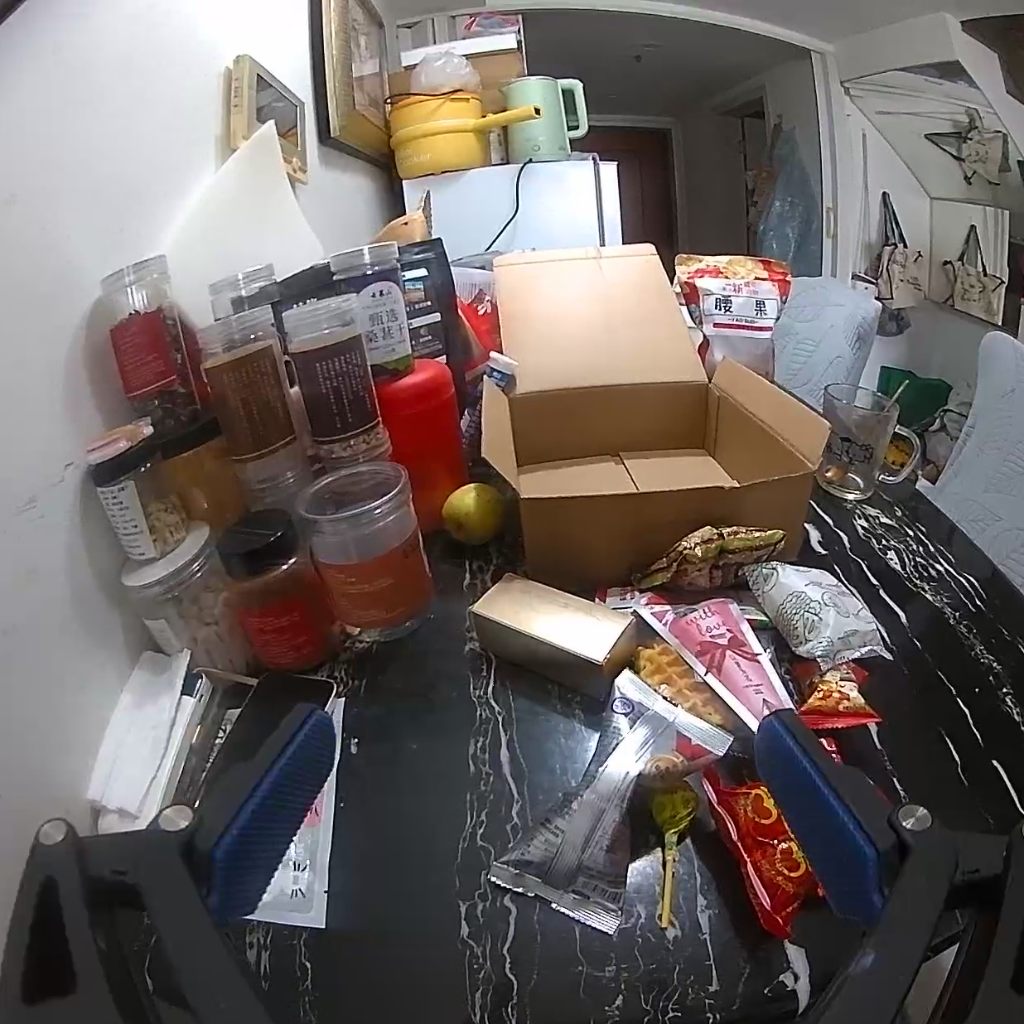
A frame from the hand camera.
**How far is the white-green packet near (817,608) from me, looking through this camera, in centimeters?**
The camera sees the white-green packet near (817,608) at a depth of 28.8 cm.

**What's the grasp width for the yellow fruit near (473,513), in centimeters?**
A gripper closing on the yellow fruit near (473,513) needs an opening of about 5.6 cm.

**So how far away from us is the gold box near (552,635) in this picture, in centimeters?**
The camera sees the gold box near (552,635) at a depth of 30.9 cm.

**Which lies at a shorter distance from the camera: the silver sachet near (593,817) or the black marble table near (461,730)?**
Comparing the silver sachet near (593,817) with the black marble table near (461,730), the nearer to the camera is the silver sachet.

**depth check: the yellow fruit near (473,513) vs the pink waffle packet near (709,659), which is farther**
In this photo, of the yellow fruit near (473,513) and the pink waffle packet near (709,659), the more distant one is the yellow fruit.

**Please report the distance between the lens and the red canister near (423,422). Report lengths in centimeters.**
The z-distance from the camera to the red canister near (423,422) is 42.1 cm.

